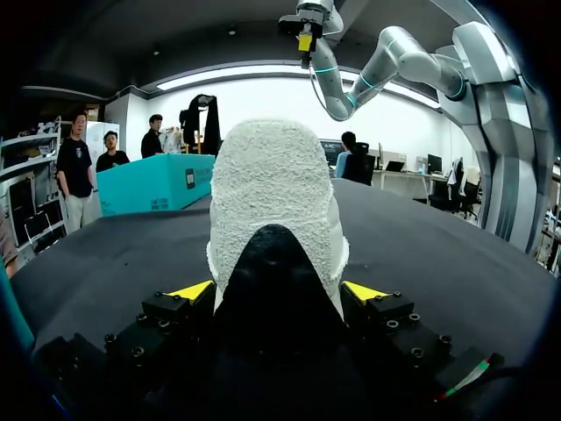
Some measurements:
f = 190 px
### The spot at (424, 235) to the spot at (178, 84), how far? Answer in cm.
376.0

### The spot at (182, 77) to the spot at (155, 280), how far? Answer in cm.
344.1

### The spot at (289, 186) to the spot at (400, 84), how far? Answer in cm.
408.5

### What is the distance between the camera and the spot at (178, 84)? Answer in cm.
232.9

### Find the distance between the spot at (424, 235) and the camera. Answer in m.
0.220

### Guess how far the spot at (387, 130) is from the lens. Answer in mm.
2966

